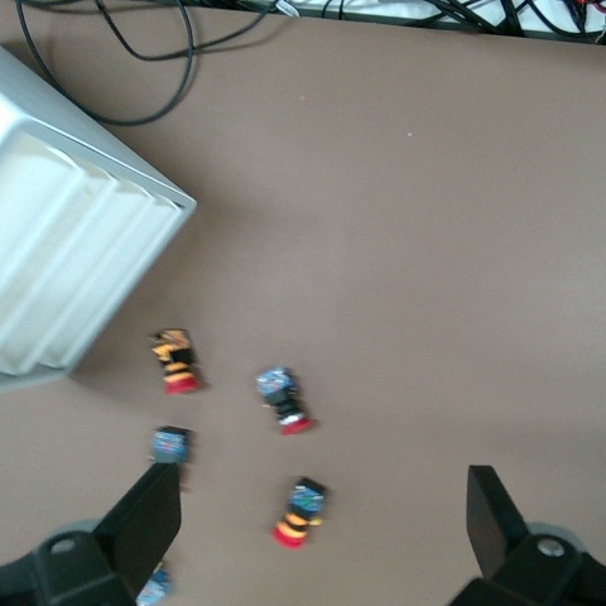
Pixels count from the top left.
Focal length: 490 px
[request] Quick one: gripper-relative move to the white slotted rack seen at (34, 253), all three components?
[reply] left by 26.8 cm, up by 8.7 cm and forward by 26.6 cm
